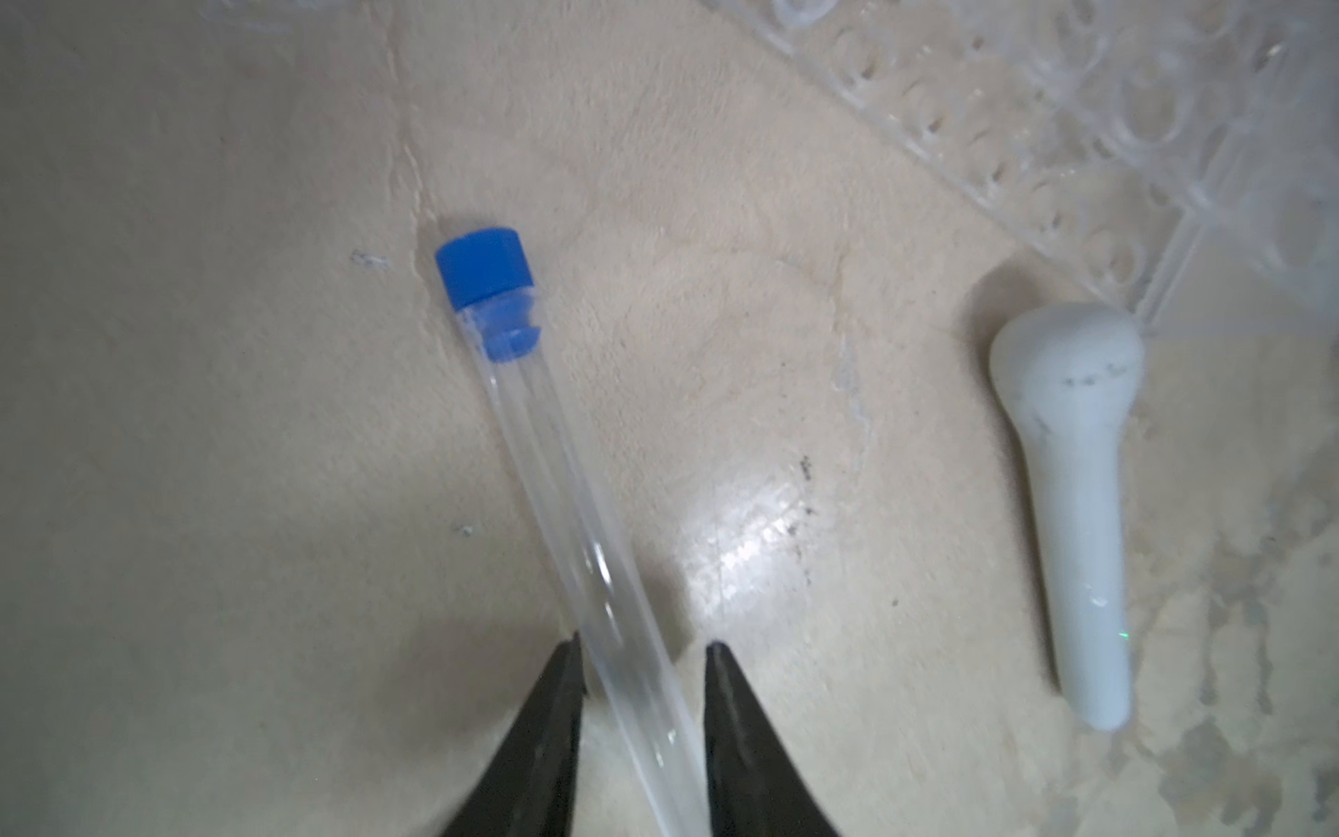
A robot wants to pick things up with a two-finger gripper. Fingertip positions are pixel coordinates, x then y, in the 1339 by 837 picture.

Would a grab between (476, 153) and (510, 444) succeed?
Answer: Yes

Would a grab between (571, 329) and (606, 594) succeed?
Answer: No

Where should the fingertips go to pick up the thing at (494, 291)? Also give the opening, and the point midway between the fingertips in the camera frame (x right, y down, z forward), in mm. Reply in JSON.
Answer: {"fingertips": [[396, 329], [593, 278]], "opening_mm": 39, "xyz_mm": [-29, -18, 92]}

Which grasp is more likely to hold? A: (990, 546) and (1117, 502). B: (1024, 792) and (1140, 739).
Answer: A

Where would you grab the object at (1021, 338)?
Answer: [[954, 584], [1156, 543]]

